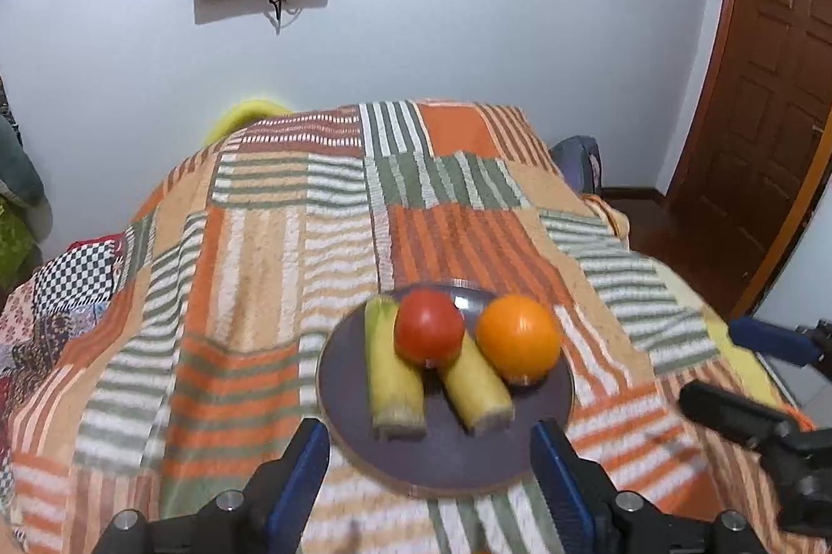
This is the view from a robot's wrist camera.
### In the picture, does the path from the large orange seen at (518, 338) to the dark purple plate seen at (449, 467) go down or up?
down

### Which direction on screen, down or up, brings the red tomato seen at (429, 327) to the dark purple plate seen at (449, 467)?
down

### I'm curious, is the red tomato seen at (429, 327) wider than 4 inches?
No

